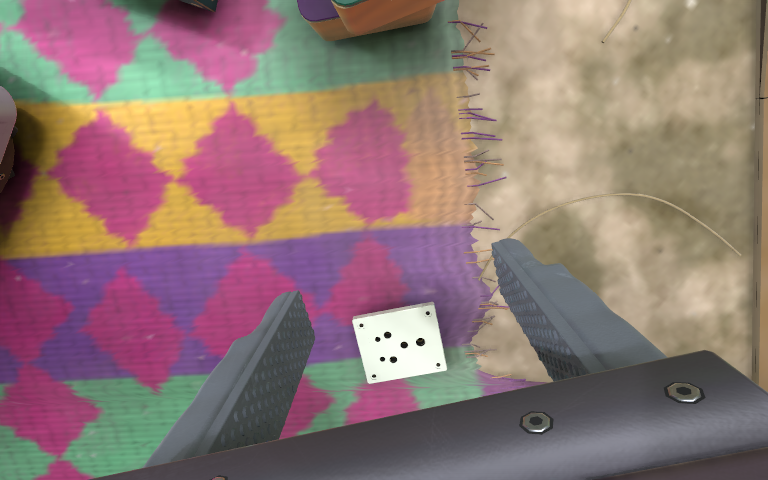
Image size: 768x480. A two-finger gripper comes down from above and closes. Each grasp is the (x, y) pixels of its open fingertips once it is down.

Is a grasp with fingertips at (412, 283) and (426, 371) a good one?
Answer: Yes

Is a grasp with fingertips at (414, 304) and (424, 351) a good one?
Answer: No

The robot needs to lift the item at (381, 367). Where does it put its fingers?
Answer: [[348, 341], [452, 322]]

